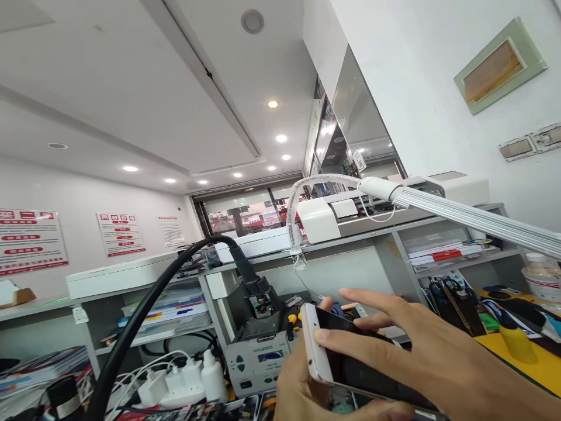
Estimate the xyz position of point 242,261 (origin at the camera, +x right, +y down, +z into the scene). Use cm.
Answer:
(-9.0, 16.7, 47.9)

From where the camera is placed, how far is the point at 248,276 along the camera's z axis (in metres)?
0.483

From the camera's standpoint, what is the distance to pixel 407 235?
48.3 centimetres

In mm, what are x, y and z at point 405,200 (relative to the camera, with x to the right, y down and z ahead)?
(164, -17, 224)

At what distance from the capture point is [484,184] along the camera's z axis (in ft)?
1.431

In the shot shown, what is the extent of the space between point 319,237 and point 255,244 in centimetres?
16.8

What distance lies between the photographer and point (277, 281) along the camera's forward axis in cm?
66.3

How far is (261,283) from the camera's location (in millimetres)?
486

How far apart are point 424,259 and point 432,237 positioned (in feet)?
0.279

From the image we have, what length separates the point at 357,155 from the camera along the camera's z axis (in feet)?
3.540

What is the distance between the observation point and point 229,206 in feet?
21.388

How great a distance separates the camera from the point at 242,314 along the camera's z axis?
1.929ft

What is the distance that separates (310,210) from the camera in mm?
493

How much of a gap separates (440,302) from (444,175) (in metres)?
0.460

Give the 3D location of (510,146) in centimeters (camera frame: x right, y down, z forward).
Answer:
(71.7, -26.8, 49.1)
